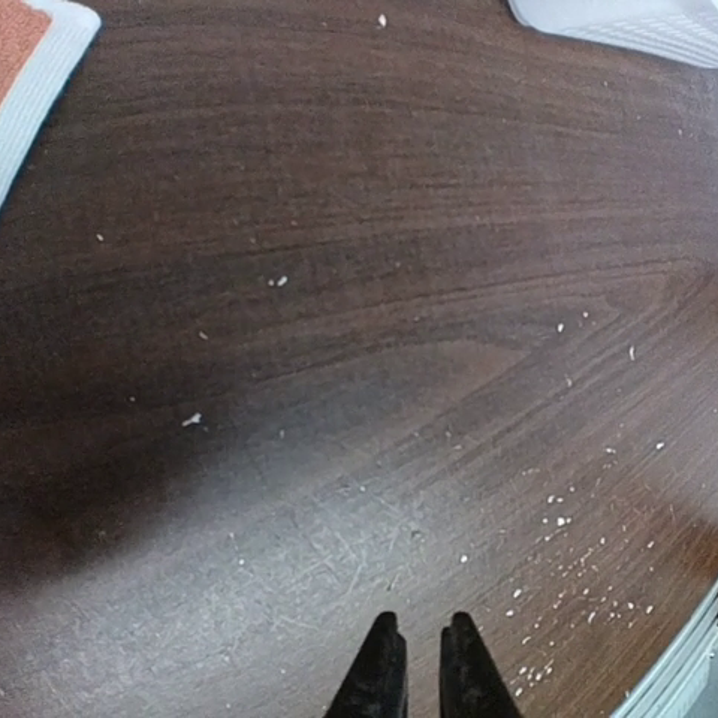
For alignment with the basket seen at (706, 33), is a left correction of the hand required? No.
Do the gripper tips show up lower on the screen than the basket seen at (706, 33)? Yes.
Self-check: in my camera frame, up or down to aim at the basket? Up.
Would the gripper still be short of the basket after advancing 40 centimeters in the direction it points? No.
